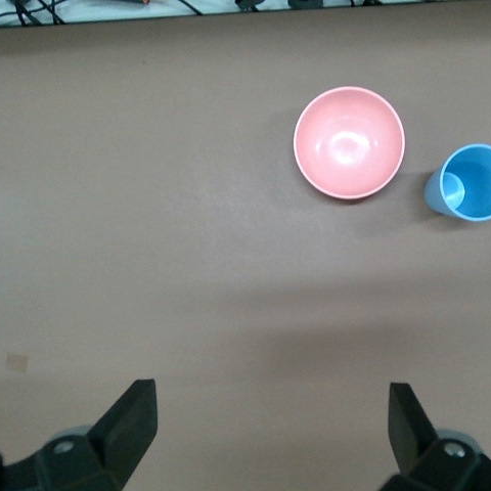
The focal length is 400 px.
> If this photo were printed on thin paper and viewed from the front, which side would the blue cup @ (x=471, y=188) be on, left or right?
right
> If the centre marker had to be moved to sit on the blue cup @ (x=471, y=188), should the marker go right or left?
right
